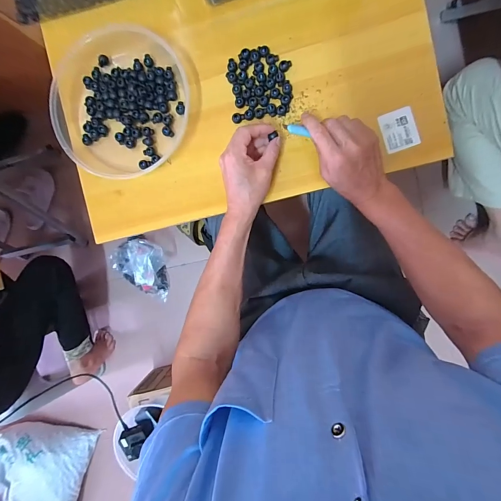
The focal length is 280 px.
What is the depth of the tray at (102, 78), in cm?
45.3
